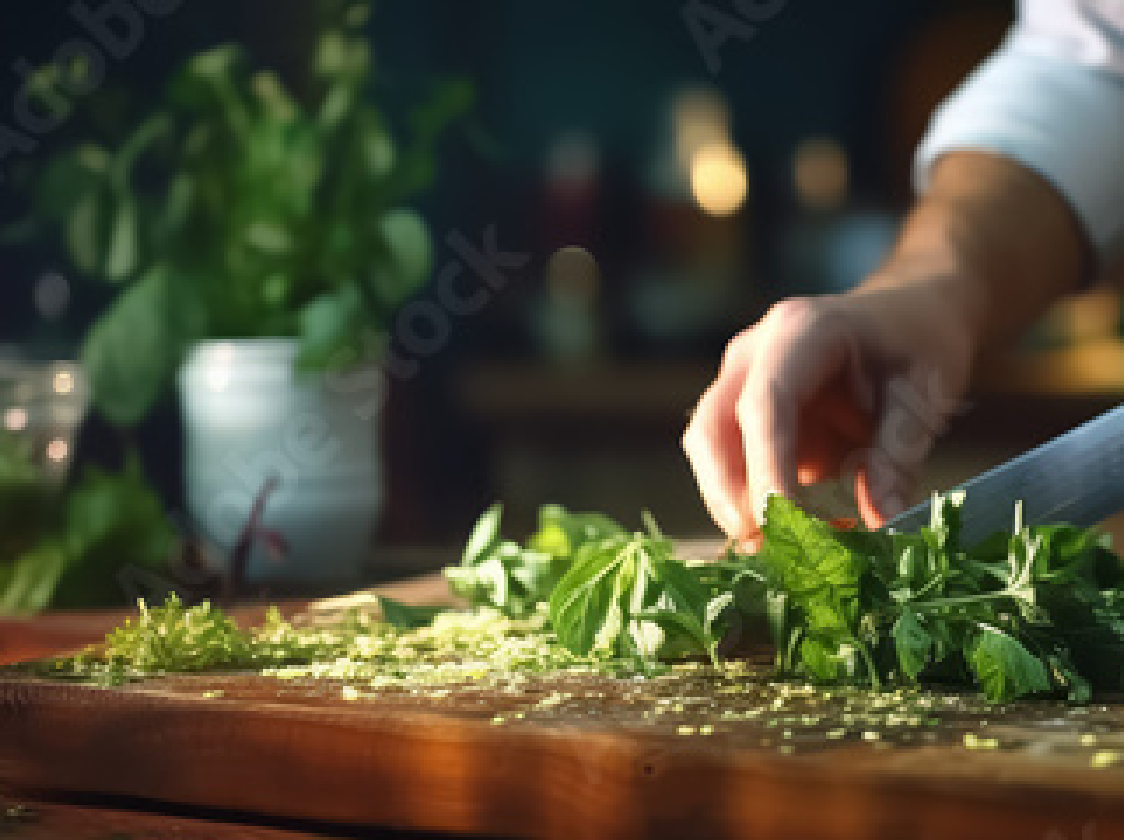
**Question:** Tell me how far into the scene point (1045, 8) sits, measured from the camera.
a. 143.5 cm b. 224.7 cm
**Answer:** a

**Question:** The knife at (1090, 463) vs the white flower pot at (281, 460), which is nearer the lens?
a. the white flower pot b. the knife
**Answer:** b

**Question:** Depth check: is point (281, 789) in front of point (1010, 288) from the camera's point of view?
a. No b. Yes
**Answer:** b

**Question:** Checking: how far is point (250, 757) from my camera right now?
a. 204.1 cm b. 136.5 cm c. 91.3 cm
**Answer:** c

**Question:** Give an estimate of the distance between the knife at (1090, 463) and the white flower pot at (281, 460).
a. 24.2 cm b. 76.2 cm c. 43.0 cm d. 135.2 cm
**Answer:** c

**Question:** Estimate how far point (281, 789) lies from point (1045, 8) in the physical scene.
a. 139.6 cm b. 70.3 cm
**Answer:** b

